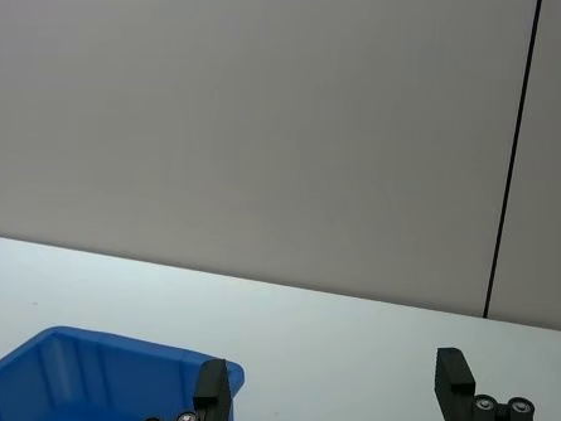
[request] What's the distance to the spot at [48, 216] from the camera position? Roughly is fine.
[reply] 717 millimeters
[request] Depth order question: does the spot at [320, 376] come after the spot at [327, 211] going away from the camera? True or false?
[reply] False
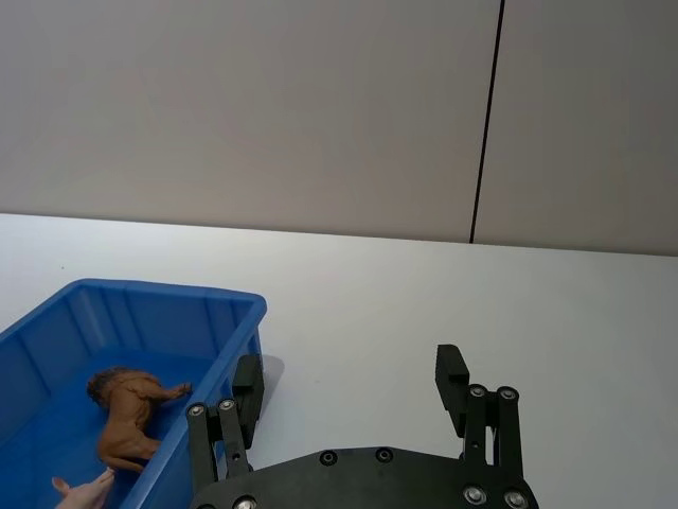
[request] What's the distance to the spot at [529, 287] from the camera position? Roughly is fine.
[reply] 446 millimeters
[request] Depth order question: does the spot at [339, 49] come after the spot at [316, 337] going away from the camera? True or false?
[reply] True
